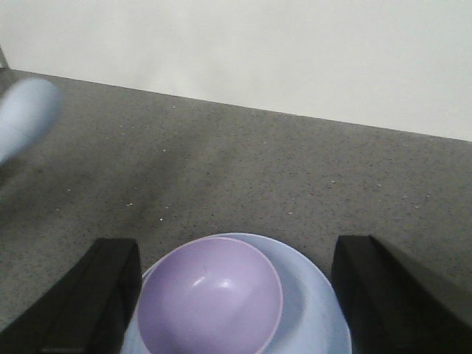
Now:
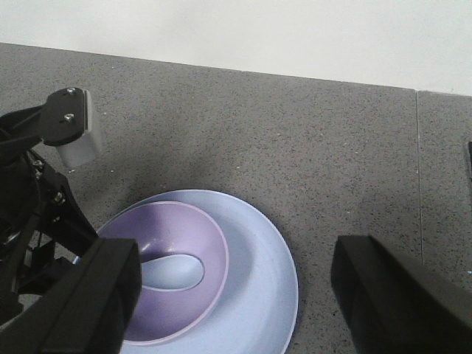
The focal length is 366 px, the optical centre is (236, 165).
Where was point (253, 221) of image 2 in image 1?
[305, 272]
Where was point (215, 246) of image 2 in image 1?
[266, 296]
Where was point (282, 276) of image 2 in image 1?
[335, 336]
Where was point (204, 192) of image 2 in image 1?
[256, 237]
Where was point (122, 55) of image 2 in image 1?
[184, 96]
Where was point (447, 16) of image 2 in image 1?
out of view
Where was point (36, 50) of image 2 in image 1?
[107, 88]
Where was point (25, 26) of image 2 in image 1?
[99, 66]
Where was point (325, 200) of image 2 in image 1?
hidden
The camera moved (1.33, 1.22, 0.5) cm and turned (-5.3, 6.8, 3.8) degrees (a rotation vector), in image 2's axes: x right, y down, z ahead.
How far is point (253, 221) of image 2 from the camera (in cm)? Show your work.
In image 1: (305, 272)
Lens distortion: small
Corrected for the turn = (305, 272) rotated by (5.3, -6.8, -3.8) degrees = (265, 232)
Shift in x = 265 − 253 = 12 px
Pixels from centre = 265 − 236 = 29 px
Depth = (focal length × move right − pixels from centre × move ahead) / shift = (366 × 1.33 − 29 × 0.5) / 12 = (486.78 − 14.5) / 12 = 472.28 / 12 = 39.4 cm
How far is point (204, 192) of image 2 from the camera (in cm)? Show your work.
In image 1: (256, 237)
Lens distortion: small
Corrected for the turn = (256, 237) rotated by (5.3, -6.8, -3.8) degrees = (216, 202)
Shift in x = 216 − 204 = 12 px
Pixels from centre = 216 − 236 = -20 px
Depth = (focal length × move right − pixels from centre × move ahead) / shift = (366 × 1.33 − (-20) × 0.5) / 12 = (486.78 − (-10)) / 12 = 496.78 / 12 = 41.4 cm
